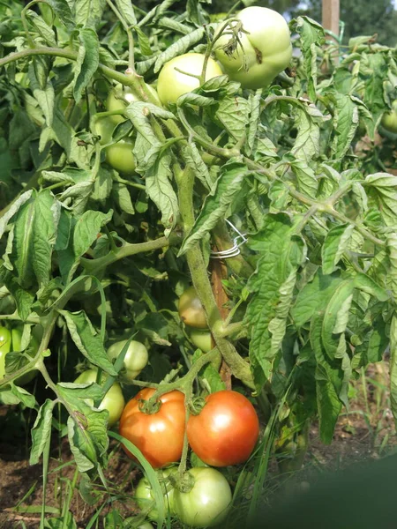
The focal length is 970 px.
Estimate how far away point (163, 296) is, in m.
1.122
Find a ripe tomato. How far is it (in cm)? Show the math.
Pixel: (155, 428)
Endpoints: (149, 388), (162, 465)
Span in the image = sqrt((162 - 149)**2 + (465 - 388)**2) = 78 px
Physical span ~ 7.6 cm
Depth = focal length * physical span / span in the image = 970 * 7.6 / 78 = 94.5 cm
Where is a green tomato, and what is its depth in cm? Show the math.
Pixel: (256, 48)
Endpoints: (238, 81), (275, 11)
Span in the image = sqrt((275 - 238)**2 + (81 - 11)**2) = 79 px
Physical span ~ 7.3 cm
Depth = focal length * physical span / span in the image = 970 * 7.3 / 79 = 89.6 cm
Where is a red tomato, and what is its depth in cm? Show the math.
Pixel: (224, 429)
Endpoints: (207, 464), (240, 394)
Span in the image = sqrt((240 - 207)**2 + (464 - 394)**2) = 77 px
Physical span ~ 7.2 cm
Depth = focal length * physical span / span in the image = 970 * 7.2 / 77 = 90.7 cm
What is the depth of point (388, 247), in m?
0.738
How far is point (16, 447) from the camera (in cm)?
114.2
